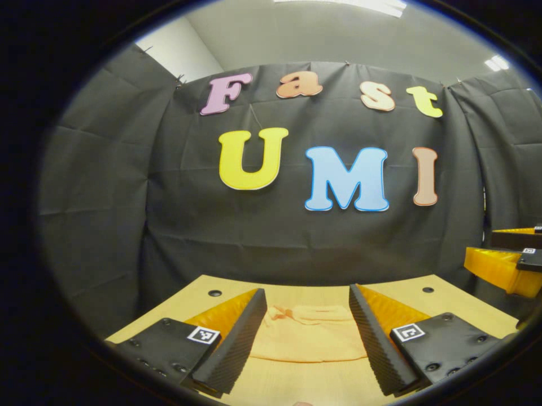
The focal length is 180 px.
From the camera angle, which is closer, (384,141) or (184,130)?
(384,141)

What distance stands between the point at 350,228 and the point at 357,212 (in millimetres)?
84

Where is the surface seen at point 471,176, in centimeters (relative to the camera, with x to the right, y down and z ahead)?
(99.8, -19.0, 54.0)

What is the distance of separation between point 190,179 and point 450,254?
140.6 centimetres

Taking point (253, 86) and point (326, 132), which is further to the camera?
point (253, 86)

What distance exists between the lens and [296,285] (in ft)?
2.561

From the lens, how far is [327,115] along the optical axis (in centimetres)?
80.2

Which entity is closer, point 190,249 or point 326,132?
point 326,132

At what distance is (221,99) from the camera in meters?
0.939

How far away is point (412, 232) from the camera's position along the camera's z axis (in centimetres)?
67.7

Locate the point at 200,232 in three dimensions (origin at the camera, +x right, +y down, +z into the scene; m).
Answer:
(-0.358, 0.154, 0.887)

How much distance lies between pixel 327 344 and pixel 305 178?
0.710 metres

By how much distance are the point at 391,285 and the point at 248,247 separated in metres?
0.674

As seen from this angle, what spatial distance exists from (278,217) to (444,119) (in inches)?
43.93

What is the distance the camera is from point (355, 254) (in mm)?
732

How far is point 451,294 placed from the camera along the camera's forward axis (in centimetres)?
40.4

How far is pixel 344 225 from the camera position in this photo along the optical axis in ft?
2.465

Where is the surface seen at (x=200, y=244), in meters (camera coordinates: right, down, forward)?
(-0.363, 0.223, 0.884)

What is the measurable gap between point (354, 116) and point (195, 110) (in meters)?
0.925

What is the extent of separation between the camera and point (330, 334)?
1.299 feet

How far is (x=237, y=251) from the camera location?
33.28 inches
